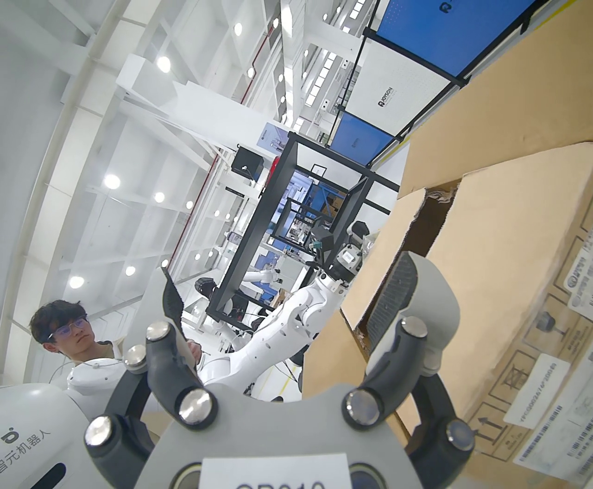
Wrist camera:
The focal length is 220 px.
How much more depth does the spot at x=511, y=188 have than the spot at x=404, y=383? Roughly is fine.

Close to 4 inches.

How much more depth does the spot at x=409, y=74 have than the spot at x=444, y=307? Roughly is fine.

Close to 83 inches.

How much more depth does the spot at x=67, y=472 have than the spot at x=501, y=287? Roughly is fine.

Close to 6 inches.

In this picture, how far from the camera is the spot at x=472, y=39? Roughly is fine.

That's 61 inches.

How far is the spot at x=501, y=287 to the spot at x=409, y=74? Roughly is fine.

roughly 119 inches

